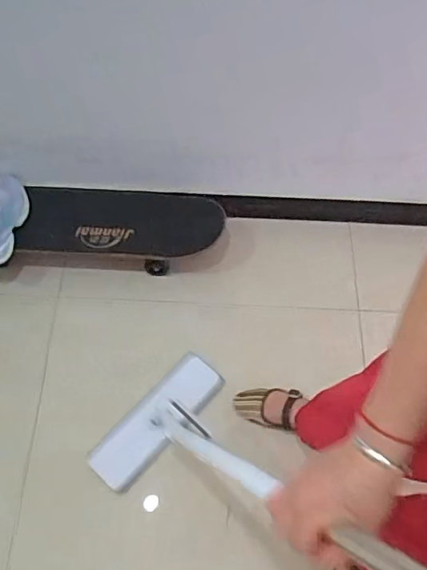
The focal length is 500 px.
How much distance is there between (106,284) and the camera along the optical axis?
1.304m

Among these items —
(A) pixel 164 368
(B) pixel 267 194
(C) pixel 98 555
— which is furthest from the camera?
(B) pixel 267 194

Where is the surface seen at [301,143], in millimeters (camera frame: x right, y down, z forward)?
(201, -321, 1172)

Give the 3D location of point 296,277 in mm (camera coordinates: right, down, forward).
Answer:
(222, -18, 1365)

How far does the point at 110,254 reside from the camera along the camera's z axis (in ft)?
4.275

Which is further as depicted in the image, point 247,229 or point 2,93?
point 247,229

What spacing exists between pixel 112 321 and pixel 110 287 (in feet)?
0.345

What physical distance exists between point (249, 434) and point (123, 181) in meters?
0.706

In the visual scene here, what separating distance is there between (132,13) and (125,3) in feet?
0.076

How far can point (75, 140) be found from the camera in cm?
116.7

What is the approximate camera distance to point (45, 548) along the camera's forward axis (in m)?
1.002

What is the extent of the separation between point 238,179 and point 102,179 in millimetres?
349

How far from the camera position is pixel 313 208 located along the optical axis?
141.3 cm

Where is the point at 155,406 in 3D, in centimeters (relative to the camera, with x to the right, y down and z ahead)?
(-13.5, 28.2, 114.7)

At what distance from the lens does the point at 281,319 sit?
1303 mm

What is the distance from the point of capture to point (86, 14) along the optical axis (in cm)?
81.5

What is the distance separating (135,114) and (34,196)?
15.26 inches

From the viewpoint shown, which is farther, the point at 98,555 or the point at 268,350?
the point at 268,350

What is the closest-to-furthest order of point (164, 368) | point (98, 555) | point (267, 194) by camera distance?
point (98, 555) < point (164, 368) < point (267, 194)

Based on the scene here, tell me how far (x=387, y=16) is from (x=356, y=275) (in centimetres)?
66.9

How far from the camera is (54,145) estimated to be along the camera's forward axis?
1.186 metres

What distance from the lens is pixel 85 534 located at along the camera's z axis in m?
1.040

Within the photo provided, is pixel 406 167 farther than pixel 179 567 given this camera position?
Yes
